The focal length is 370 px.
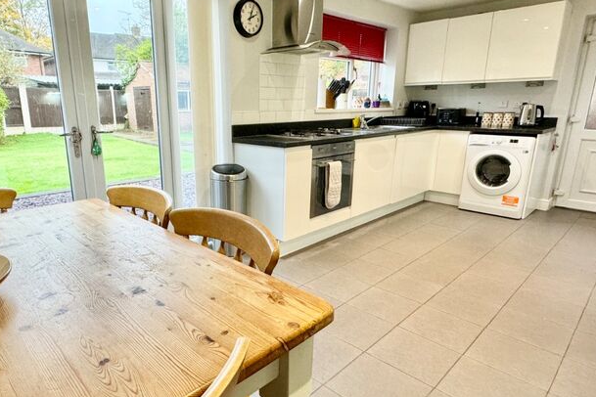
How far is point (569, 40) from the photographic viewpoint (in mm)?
4278

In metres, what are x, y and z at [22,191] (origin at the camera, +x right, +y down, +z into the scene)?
(-1.80, -0.05, 2.19)

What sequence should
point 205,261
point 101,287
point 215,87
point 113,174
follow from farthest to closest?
point 215,87
point 113,174
point 205,261
point 101,287

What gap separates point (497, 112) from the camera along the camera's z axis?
15.1ft

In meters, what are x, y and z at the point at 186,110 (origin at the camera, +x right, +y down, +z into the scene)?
(-0.93, -0.71, 2.92)

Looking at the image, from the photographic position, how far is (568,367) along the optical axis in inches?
74.8

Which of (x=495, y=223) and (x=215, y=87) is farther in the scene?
(x=495, y=223)

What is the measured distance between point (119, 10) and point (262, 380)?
272 centimetres

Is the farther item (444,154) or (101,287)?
(444,154)

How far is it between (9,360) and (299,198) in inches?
97.1

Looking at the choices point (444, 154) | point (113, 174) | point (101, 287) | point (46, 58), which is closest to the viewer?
point (101, 287)

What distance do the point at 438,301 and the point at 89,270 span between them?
211 cm

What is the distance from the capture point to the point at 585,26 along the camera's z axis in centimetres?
424

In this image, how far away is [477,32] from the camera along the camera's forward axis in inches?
173

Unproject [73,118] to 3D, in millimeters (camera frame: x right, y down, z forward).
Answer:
(-1520, -536, 2319)

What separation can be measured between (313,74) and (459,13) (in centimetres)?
223

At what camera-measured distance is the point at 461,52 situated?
4530 mm

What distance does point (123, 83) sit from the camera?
8.41ft

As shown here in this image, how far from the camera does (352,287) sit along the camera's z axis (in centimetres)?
253

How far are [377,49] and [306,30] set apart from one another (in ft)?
6.08

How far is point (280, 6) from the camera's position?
3.20 m

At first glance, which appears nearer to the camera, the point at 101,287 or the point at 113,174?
the point at 101,287

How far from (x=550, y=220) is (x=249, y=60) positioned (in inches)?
136
